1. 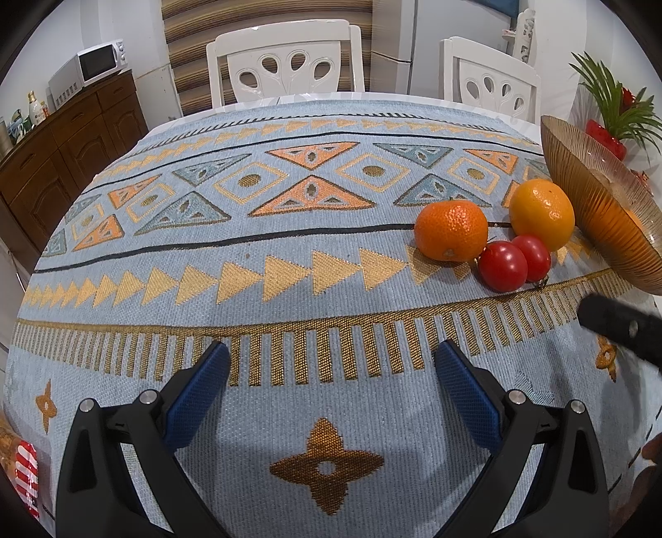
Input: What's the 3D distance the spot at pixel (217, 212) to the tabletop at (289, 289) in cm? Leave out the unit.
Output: 9.0
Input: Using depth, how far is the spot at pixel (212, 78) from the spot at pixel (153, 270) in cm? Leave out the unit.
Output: 57.1
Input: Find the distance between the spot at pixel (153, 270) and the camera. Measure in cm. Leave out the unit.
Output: 13.9
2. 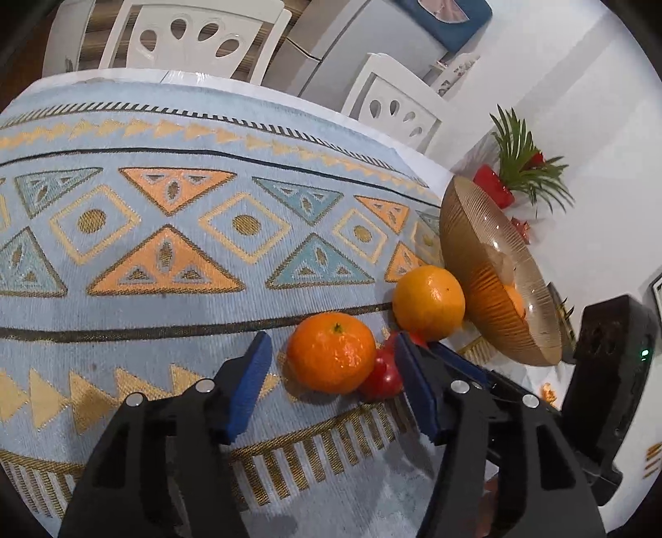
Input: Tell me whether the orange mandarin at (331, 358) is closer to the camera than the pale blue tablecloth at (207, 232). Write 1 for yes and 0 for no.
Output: 1
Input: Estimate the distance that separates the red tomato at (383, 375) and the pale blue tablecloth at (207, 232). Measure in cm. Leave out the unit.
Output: 12.8
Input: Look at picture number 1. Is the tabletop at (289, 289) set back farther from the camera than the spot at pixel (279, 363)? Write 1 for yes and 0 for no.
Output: 1
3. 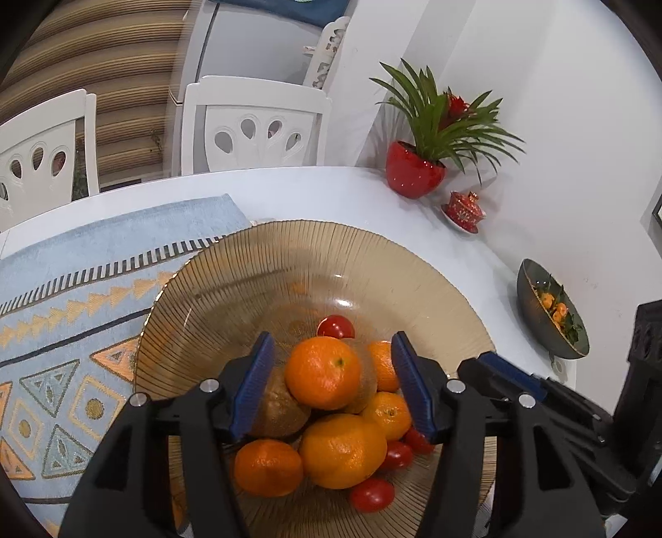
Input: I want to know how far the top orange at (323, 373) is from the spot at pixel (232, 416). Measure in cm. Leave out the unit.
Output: 6.6
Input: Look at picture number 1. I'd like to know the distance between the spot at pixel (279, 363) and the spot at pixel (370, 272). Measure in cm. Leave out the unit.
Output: 6.7
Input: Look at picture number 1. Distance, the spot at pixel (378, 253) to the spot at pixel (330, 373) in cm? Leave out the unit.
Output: 7.4
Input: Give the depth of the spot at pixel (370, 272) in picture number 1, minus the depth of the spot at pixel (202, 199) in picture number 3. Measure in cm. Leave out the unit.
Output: -19.1
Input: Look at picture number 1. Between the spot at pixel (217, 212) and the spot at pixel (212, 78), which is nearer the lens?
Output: spot at pixel (217, 212)
